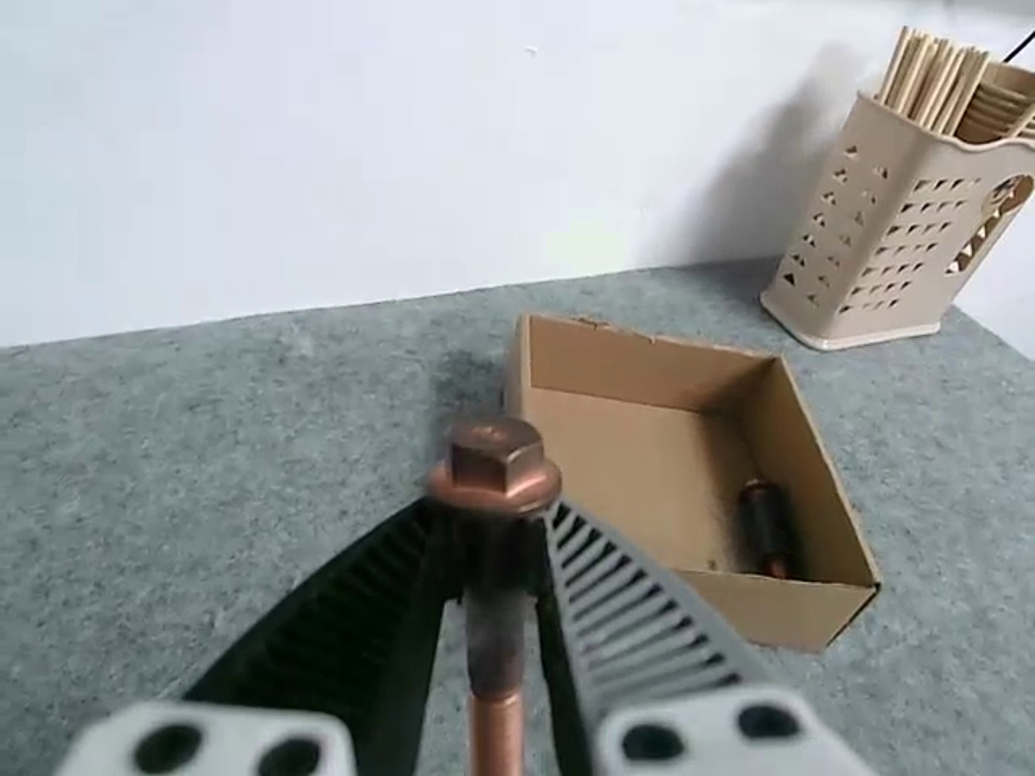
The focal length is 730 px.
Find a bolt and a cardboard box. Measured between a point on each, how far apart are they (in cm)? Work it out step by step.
Bolt: at (497, 466), depth: about 10.9 cm
Cardboard box: at (639, 361), depth: about 41.0 cm
Difference in the image plane: about 7.6 cm
Depth difference = 41.0 - 10.9 = 30.1 cm
Total distance = sqrt(difference in the image plane^2 + depth difference^2) = sqrt(7.6^2 + 30.1^2) = 31.0 cm
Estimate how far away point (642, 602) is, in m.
0.092
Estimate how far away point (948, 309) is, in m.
0.602
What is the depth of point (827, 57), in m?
0.496
